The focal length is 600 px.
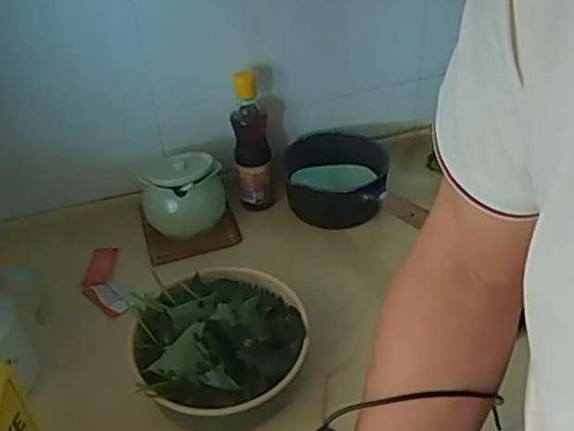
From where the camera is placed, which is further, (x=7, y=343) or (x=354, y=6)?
(x=354, y=6)

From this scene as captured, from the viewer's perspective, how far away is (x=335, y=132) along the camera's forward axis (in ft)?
3.284

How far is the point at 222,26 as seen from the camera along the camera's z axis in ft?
3.244

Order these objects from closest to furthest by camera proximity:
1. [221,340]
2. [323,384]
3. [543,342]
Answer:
1. [543,342]
2. [221,340]
3. [323,384]

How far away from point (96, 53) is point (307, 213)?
0.355 metres

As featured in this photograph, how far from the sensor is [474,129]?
0.359 m

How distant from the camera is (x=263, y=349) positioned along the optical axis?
2.155 ft

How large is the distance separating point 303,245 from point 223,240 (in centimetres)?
13.0

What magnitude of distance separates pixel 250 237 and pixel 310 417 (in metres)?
0.319

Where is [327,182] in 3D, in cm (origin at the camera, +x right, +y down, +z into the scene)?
(6.8, -5.5, 100.5)

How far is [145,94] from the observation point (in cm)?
91.0

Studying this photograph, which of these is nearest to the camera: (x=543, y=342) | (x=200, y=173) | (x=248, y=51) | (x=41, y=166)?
(x=543, y=342)

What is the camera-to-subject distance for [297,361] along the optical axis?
645 mm

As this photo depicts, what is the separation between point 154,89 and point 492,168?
0.671 meters

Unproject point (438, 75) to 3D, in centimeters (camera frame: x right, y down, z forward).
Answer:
(25.3, -23.3, 99.9)

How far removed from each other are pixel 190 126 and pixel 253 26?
207mm

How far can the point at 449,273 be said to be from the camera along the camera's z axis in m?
0.436

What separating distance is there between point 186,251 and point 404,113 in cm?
43.8

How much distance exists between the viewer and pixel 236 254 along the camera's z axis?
913 millimetres

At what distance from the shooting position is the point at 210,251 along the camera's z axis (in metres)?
0.898

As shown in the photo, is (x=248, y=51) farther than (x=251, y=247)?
Yes

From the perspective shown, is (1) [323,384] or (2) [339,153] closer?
(1) [323,384]

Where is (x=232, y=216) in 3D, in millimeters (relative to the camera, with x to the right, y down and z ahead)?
(-84, 2, 916)
